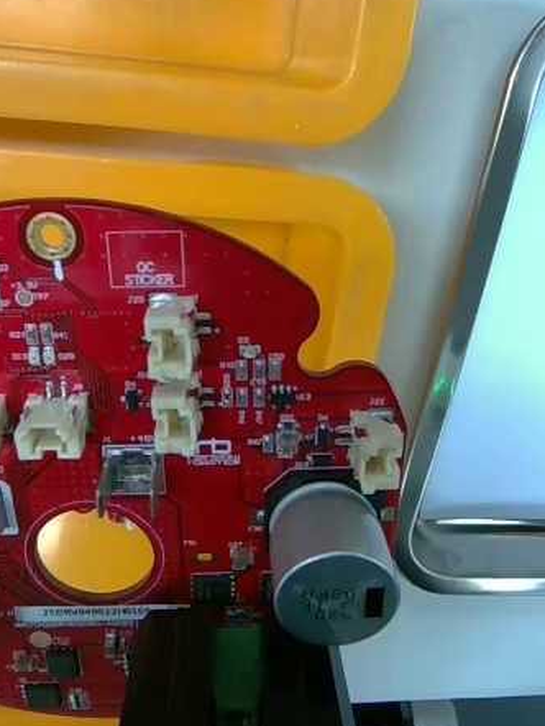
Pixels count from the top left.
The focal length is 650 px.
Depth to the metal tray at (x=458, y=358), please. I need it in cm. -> Somewhere near 27.0 cm.
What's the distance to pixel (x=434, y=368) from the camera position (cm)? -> Close to 27.1 cm.
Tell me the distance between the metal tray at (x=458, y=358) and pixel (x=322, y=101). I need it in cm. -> 13.3 cm or so.
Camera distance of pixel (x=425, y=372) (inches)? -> 11.6 in, roughly.
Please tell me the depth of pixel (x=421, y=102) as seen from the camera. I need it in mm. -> 248 mm, roughly.
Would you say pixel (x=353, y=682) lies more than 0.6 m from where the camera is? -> No.
